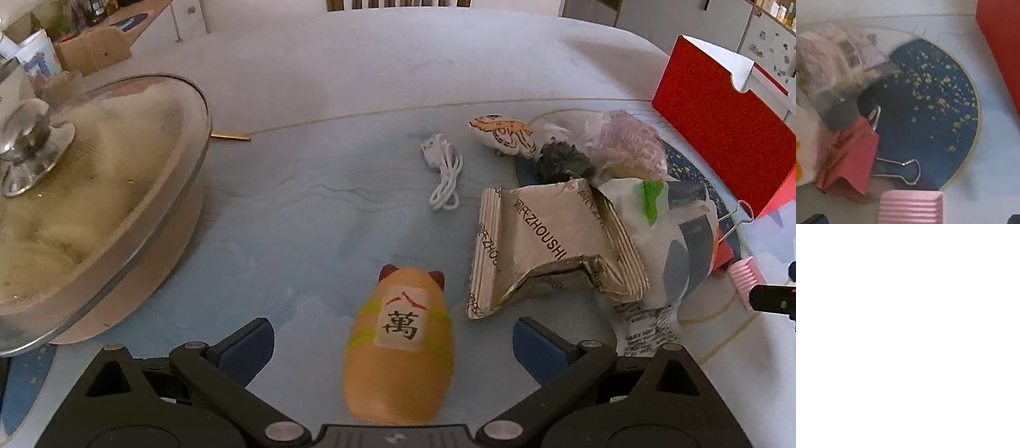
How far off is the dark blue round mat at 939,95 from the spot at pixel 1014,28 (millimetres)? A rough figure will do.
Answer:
Around 87mm
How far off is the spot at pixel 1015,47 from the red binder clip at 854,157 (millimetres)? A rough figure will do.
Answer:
Around 157mm
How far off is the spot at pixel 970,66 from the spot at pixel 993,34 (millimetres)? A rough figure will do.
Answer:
Around 44mm
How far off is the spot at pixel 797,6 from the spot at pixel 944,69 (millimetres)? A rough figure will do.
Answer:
Around 245mm
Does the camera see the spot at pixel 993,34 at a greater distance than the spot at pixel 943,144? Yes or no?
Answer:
Yes
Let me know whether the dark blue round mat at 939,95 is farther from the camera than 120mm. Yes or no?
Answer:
Yes
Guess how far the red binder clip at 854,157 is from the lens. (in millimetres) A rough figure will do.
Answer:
Around 193mm
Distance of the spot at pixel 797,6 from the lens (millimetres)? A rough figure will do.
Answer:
Around 398mm
